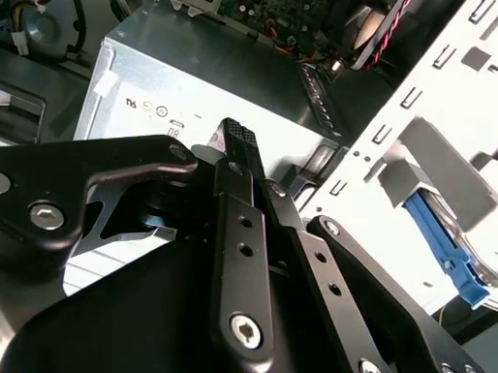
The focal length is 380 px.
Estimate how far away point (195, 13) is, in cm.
28.9
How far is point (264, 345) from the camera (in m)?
0.062
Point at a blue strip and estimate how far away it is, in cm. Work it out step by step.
Pixel: (451, 256)
Edge pixels: (435, 257), (454, 244)
Apparent size = √((454 − 435)² + (257 − 244)²) = 23 px
Real size ≈ 1.8 cm
Depth = focal length × real size / apparent size = 380 × 1.8 / 23 = 29.7 cm
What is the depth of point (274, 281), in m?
0.090
